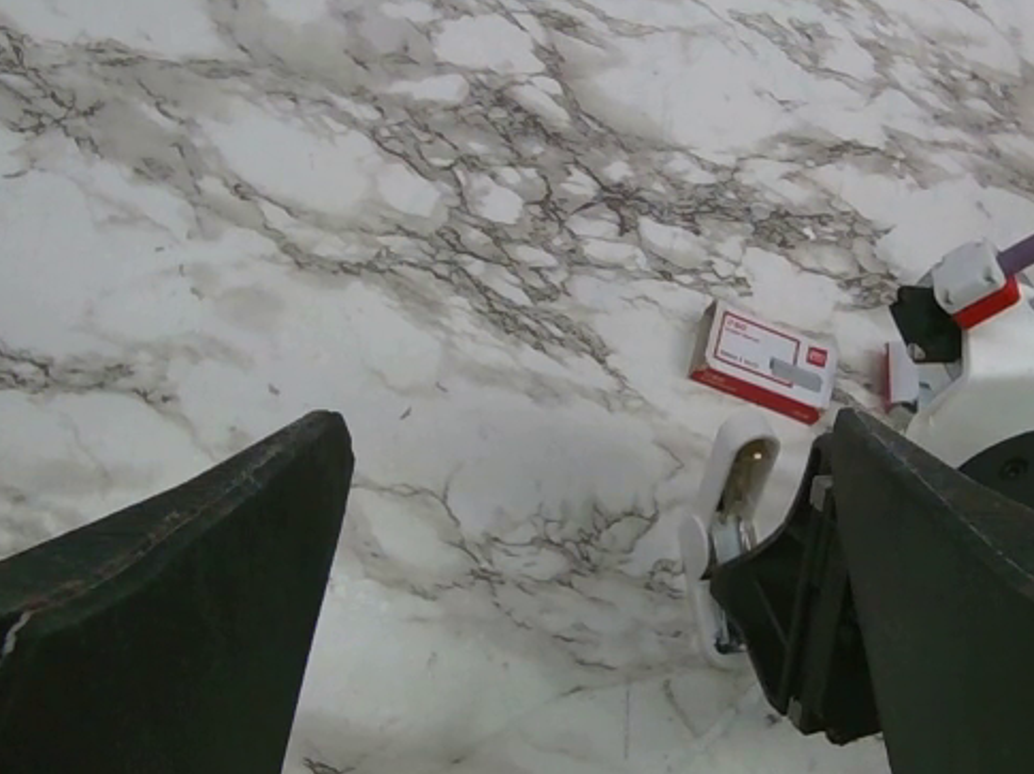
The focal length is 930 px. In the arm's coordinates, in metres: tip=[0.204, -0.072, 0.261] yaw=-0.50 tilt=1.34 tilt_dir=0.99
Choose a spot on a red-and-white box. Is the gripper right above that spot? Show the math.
Red-and-white box: at (766, 363)
Where the gripper would land: (417, 631)
Error right in the picture: about 0.153 m
Error up in the picture: about 0.126 m
Picture right, in the arm's axes = (cos(yaw), sin(yaw)) = (cos(-0.50), sin(-0.50)) = (0.878, -0.479)
Picture up, in the arm's axes = (-sin(yaw), cos(yaw)) = (0.479, 0.878)
Move = error right * picture right + error up * picture up = 0.153 * (0.878, -0.479) + 0.126 * (0.479, 0.878) = (0.195, 0.037) m
Goal = tip + move = (0.204, -0.072) + (0.195, 0.037) = (0.399, -0.035) m
Length of the move = sqrt(0.195^2 + 0.037^2) = 0.198 m
Lined up (within 0.02 m)? 0.198 >= 0.02, so no
